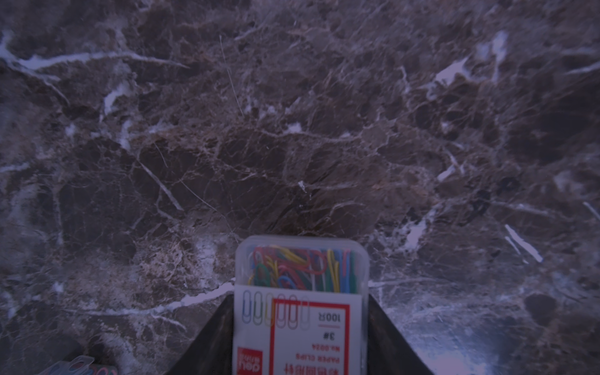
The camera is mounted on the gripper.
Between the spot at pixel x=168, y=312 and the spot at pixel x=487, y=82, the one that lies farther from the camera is the spot at pixel x=168, y=312.
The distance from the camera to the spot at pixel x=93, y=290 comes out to 0.15 metres.
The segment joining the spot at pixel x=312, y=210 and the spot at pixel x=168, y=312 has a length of 0.12 metres.
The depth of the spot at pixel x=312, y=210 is 0.13 metres.
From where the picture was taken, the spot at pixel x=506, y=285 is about 0.12 metres away.
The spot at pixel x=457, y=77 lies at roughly 0.12 metres from the camera.
